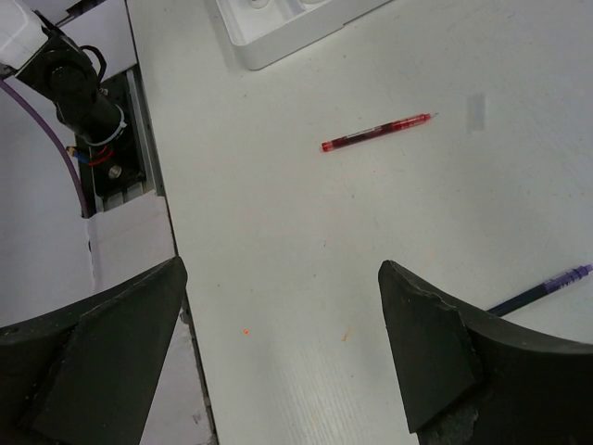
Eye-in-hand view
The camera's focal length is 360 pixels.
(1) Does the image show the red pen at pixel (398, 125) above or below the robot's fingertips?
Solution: above
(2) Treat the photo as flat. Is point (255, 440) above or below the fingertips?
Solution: below
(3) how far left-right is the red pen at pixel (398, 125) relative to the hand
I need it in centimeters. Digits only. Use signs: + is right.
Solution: 11.2
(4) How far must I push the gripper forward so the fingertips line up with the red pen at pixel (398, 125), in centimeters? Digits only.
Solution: 24.1
